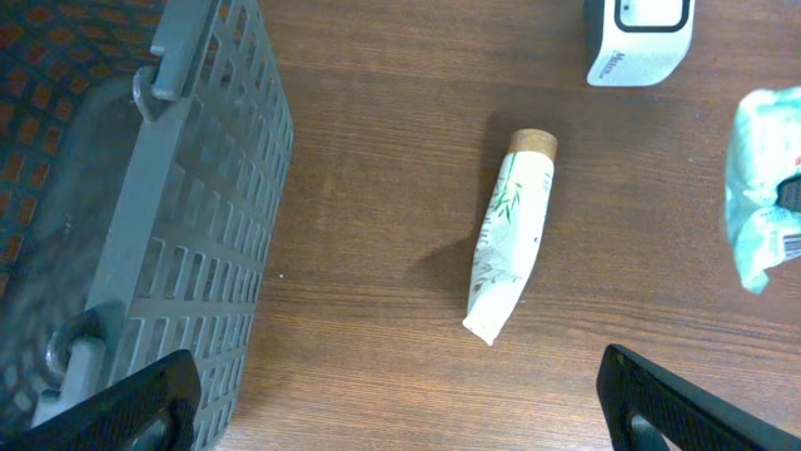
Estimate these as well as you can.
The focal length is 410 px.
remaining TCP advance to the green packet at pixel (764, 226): 16.6cm
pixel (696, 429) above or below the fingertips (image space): Below
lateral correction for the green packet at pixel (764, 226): Right
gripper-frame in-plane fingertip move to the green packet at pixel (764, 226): 23.7cm right / 4.3cm down
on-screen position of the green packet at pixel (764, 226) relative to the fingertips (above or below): Above
